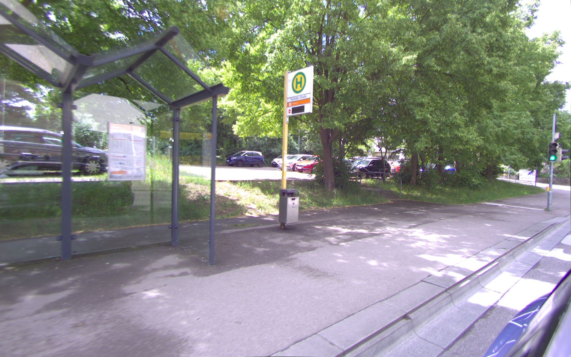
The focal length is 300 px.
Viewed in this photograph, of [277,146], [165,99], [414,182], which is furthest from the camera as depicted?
[277,146]

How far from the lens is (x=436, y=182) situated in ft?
71.9

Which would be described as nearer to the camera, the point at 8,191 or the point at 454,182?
the point at 8,191

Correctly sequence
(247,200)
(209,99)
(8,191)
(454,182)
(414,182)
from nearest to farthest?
(209,99)
(8,191)
(247,200)
(414,182)
(454,182)

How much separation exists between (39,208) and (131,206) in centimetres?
190

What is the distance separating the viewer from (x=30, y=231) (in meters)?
5.51

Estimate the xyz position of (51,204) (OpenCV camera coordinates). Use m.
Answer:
(-5.43, 0.67, 6.96)

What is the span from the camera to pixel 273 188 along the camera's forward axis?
11978 millimetres

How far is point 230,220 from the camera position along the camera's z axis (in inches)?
289

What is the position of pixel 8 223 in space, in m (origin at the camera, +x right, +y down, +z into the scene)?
(-5.26, 0.90, 5.68)

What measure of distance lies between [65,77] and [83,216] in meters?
4.52

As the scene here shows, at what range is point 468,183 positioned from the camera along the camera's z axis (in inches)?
895

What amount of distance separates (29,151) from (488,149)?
18446 millimetres

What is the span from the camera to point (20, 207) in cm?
629

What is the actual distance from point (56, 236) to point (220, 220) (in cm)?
333

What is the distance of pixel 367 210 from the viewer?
9968 mm

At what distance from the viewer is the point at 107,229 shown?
603 cm

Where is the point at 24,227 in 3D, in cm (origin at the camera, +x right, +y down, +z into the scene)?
(-492, 96, 565)

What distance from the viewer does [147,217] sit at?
7099 millimetres

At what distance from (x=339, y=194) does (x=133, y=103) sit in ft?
26.9

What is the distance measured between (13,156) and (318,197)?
1110cm

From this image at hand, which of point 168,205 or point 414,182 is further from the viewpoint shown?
point 414,182

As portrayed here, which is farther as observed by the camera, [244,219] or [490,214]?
[490,214]
